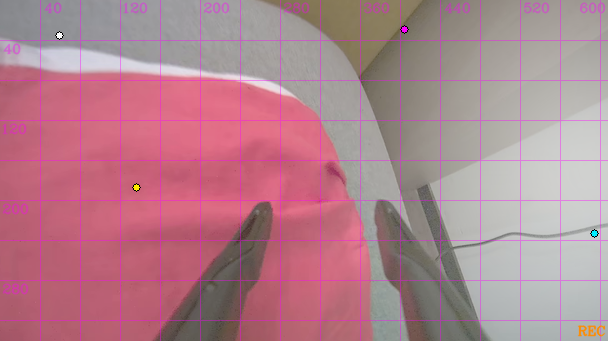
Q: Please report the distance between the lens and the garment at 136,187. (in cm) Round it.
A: Close to 13 cm.
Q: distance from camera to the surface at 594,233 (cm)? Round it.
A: I'd estimate 41 cm.
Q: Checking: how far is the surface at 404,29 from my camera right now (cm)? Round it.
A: Looks like 44 cm.
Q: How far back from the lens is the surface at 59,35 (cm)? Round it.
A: 15 cm.
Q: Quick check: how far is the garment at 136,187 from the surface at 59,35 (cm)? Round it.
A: Roughly 10 cm in a straight line.
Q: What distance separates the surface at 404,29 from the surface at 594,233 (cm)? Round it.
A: Roughly 49 cm.
